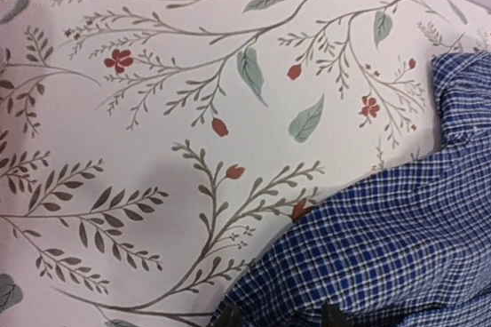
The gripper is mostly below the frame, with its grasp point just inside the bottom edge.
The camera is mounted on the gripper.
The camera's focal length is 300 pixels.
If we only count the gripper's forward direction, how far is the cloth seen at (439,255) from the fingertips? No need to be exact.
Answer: 4 centimetres.
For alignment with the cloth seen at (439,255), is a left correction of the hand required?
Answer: No.
